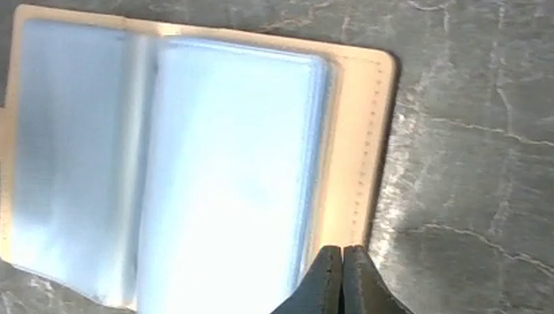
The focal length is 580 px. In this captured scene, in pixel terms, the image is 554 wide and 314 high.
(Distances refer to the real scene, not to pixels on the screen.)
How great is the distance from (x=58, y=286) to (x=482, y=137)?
0.178 m

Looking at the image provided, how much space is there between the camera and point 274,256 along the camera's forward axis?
0.585 feet

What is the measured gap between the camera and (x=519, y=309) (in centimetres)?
14.9

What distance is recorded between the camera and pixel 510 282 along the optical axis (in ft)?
0.493

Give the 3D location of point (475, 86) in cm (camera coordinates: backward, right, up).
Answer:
(-15.4, 5.4, 1.9)

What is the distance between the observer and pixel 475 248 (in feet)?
0.509

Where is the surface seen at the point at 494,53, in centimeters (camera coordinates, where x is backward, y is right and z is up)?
(-15.1, 5.8, 2.8)

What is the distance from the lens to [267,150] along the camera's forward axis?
178mm

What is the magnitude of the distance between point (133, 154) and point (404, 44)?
100mm

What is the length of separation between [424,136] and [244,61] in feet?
0.194

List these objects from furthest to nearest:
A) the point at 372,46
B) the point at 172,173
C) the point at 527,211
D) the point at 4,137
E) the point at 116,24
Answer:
the point at 4,137 > the point at 116,24 > the point at 172,173 > the point at 372,46 > the point at 527,211

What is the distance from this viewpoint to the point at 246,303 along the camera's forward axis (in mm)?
184

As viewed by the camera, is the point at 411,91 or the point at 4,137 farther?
the point at 4,137

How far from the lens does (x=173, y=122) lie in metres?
0.195

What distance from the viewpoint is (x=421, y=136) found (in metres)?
0.162

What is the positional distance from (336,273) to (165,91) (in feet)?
0.332

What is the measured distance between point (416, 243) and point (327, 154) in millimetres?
37

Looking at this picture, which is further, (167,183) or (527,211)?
(167,183)

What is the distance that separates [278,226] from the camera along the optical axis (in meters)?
0.177

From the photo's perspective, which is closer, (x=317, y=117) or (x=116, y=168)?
(x=317, y=117)

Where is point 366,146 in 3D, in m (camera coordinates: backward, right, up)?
(-0.168, 0.027, 0.003)

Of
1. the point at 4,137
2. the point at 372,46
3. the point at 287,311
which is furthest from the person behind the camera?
the point at 4,137

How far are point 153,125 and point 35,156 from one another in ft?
0.193
